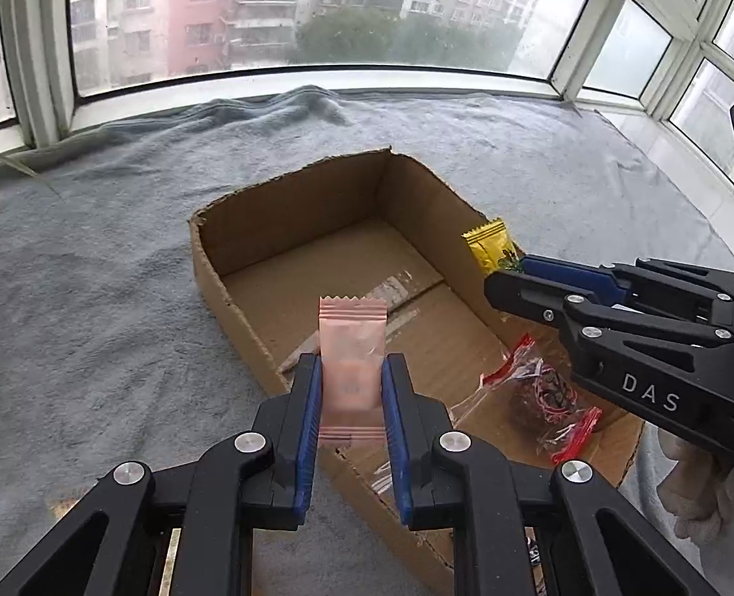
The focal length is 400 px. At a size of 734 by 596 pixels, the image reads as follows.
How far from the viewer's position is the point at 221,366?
219 mm

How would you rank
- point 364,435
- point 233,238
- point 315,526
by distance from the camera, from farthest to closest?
point 233,238 > point 315,526 > point 364,435

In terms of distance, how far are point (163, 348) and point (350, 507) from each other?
5.49 inches

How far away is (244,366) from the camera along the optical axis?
0.733 feet

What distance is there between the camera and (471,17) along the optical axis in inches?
18.82

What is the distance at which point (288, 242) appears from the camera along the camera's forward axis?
270 mm

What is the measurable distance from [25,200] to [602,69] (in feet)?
3.785

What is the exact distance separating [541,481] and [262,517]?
5.6 centimetres

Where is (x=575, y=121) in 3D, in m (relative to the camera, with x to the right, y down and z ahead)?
(0.410, -0.334, 0.647)

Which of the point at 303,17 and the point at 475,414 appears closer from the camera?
the point at 475,414

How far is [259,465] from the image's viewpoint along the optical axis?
0.075m

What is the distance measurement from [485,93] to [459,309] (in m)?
0.457

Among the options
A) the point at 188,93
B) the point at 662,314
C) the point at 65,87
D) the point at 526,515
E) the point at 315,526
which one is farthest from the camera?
the point at 188,93

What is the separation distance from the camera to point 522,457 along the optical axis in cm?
22.5

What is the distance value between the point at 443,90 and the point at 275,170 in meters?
0.332

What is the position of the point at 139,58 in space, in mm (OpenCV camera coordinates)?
(-229, -237, 301)

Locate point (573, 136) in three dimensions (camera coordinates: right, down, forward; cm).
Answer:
(36.4, -27.1, 58.8)

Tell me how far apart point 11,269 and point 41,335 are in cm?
6.9

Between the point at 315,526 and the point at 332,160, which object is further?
the point at 332,160

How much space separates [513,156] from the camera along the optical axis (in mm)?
463

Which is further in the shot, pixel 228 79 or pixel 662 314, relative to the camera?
pixel 228 79

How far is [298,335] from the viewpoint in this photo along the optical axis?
0.783 ft

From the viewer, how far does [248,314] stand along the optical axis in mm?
237
